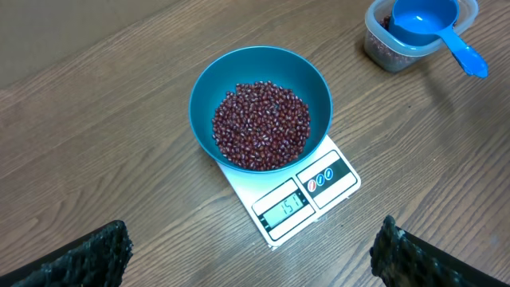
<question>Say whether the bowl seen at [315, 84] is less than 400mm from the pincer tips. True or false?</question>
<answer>true</answer>
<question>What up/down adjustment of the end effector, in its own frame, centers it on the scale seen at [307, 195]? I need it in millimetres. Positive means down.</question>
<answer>141</answer>
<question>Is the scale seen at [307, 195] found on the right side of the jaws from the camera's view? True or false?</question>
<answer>true</answer>
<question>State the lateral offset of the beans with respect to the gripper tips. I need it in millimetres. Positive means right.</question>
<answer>7</answer>
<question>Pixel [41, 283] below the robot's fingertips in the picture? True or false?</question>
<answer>true</answer>
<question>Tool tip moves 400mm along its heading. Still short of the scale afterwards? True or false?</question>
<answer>false</answer>
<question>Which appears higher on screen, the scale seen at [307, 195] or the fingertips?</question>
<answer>the scale seen at [307, 195]</answer>
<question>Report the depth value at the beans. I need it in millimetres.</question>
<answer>343</answer>
